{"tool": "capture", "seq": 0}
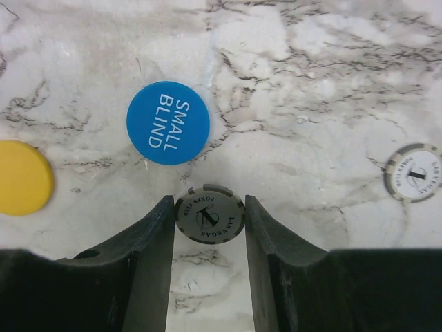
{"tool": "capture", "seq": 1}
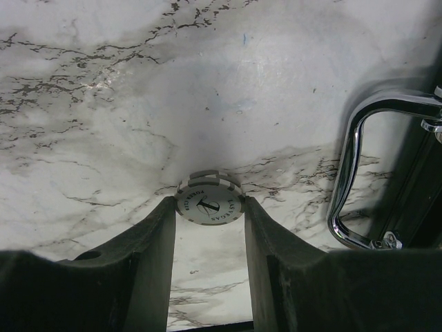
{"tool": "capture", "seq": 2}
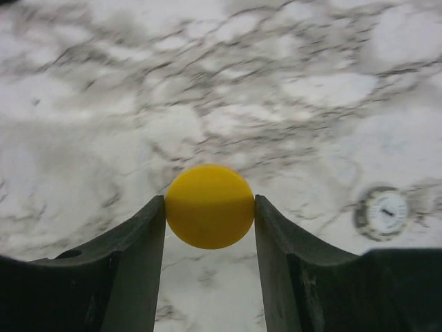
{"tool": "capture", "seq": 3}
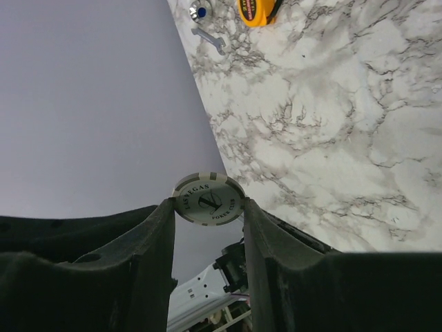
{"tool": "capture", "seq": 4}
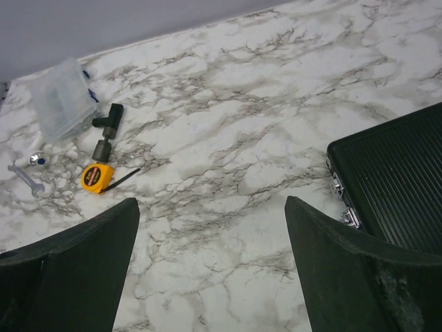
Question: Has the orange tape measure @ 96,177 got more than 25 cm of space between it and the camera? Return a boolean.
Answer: true

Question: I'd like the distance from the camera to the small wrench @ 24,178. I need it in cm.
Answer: about 60.3 cm

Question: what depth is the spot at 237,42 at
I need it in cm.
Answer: about 55.9 cm

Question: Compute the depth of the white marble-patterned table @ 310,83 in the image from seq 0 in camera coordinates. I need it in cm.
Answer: about 16.2 cm

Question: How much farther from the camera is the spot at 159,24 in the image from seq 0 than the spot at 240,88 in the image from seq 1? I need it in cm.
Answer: 2.8 cm

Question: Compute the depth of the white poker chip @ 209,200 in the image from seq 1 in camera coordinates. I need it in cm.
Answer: about 14.8 cm

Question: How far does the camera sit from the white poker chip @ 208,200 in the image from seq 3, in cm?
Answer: about 14.6 cm

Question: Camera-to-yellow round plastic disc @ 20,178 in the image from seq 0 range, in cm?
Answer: about 17.1 cm

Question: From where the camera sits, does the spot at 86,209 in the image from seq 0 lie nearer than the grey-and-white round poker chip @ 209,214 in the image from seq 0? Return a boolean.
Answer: false

